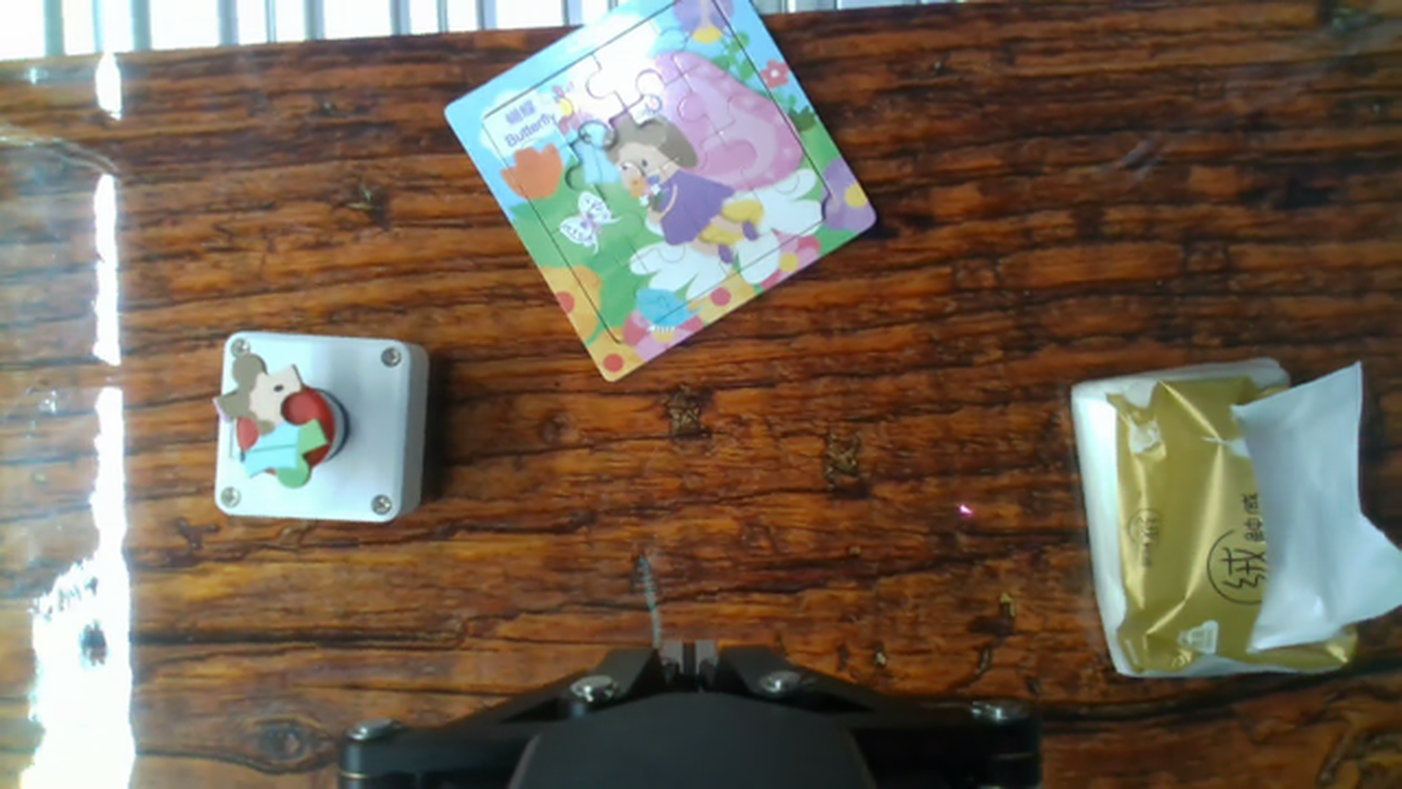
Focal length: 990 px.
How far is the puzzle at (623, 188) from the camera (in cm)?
45.9
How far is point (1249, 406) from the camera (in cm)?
41.0
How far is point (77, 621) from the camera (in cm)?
45.1
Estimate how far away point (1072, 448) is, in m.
0.465
